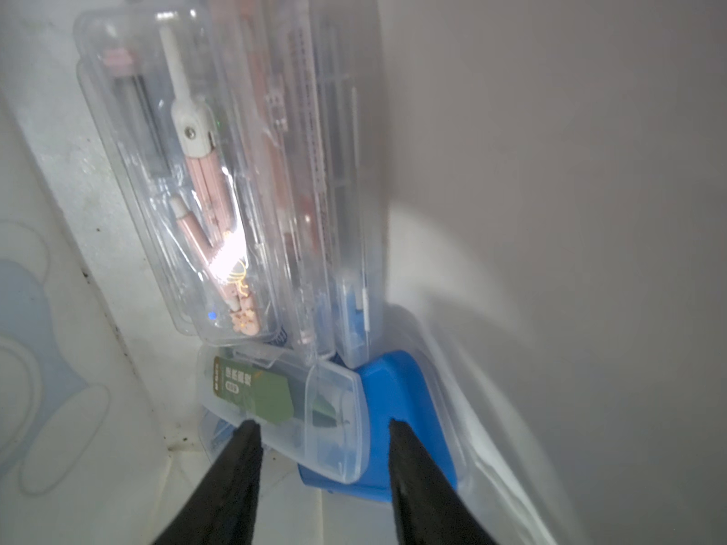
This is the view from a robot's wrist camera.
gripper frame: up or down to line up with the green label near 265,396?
down

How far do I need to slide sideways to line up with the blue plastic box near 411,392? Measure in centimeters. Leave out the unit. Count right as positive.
3.3

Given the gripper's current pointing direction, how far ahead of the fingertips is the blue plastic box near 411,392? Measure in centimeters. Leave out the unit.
2.3

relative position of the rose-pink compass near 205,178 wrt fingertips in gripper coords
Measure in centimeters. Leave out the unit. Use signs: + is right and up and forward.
-4.8, 6.4, 5.8

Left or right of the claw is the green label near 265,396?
left

